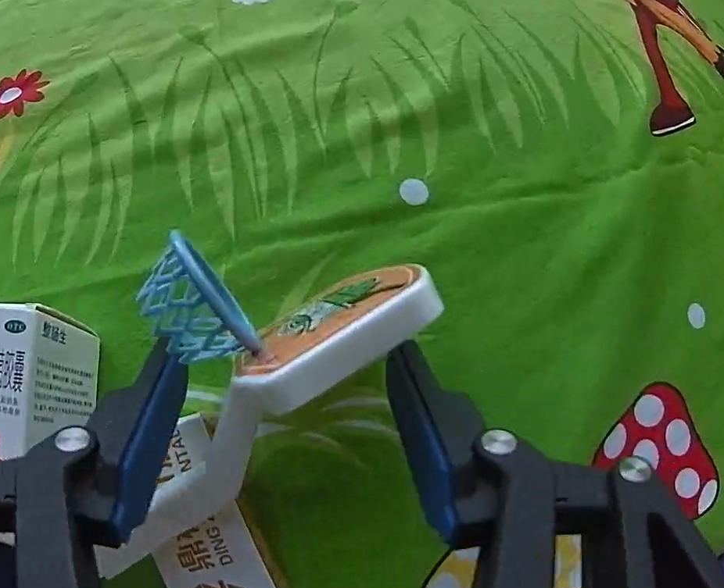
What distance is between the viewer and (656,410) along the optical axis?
0.143 metres

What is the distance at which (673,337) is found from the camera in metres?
0.150

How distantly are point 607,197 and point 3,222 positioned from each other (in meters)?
0.237

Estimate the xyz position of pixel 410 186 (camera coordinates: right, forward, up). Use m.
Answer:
(0.017, 0.161, 0.036)

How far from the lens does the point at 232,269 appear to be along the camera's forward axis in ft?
0.495

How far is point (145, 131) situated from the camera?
0.541ft

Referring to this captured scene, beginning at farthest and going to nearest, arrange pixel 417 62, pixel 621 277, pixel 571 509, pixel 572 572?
pixel 417 62, pixel 621 277, pixel 572 572, pixel 571 509

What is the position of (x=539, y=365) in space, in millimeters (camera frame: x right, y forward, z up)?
(57, 147, -24)

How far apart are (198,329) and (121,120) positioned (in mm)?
117

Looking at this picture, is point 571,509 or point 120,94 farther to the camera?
point 120,94

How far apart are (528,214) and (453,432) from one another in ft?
0.326

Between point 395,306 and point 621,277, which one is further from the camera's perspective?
point 621,277

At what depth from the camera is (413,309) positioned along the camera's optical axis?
8.9cm

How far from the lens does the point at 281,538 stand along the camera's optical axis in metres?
0.130

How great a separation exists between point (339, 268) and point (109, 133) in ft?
0.355

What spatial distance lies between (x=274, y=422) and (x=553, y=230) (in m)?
0.112

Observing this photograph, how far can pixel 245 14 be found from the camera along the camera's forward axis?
0.184 metres

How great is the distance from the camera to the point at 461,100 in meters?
0.173

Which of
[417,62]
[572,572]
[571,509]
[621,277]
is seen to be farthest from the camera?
[417,62]

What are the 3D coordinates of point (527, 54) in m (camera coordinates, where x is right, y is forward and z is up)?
(0.076, 0.182, 0.100)

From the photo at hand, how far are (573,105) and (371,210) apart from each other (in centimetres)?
10.0

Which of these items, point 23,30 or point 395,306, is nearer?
point 395,306

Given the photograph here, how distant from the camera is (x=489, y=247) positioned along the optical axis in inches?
6.16
